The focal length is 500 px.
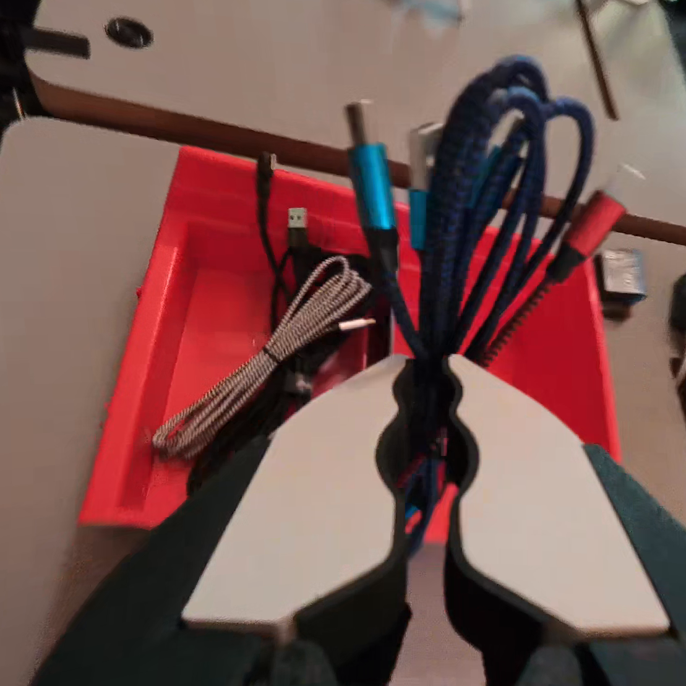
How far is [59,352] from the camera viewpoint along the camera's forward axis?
1.172 ft

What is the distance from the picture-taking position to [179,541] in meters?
0.08

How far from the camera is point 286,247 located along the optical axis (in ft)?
1.22

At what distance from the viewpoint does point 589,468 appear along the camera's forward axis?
82 millimetres

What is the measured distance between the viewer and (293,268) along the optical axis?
384 mm

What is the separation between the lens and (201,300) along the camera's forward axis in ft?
1.27

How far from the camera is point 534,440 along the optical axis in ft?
0.30

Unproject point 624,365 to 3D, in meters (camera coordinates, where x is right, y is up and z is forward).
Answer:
(0.277, -0.024, 0.448)

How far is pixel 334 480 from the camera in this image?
0.09 meters

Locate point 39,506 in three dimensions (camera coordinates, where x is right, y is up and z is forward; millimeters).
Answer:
(-170, -98, 314)

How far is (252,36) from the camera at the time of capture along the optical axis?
0.52 metres
